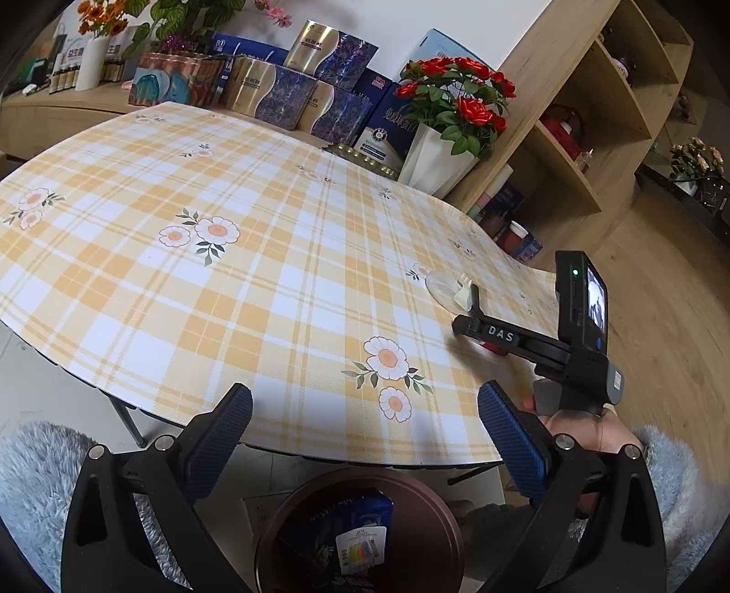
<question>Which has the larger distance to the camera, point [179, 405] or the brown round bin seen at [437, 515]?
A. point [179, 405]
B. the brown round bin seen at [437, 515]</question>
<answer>B</answer>
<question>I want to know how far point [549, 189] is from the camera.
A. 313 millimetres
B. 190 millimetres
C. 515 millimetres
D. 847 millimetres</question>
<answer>D</answer>
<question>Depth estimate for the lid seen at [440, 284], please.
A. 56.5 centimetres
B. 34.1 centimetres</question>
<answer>B</answer>
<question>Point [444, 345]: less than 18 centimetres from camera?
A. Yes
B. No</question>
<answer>B</answer>
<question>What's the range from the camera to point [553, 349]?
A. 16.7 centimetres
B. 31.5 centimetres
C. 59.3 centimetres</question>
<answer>A</answer>
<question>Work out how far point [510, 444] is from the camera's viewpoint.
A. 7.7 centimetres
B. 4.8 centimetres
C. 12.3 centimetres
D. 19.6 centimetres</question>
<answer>A</answer>
